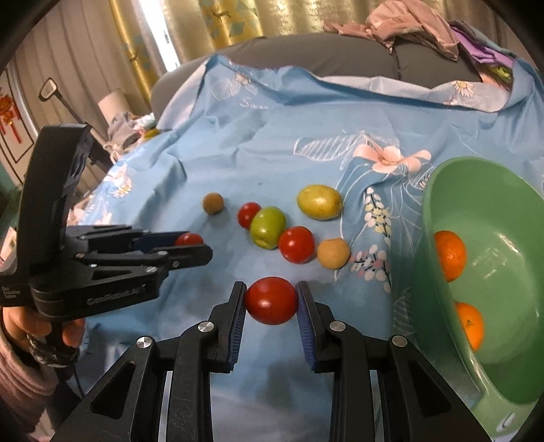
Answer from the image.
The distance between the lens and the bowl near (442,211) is five inches.
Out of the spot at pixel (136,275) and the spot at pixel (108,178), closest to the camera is the spot at pixel (136,275).
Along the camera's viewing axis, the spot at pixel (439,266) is three inches out.
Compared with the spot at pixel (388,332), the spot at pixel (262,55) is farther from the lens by twelve inches.
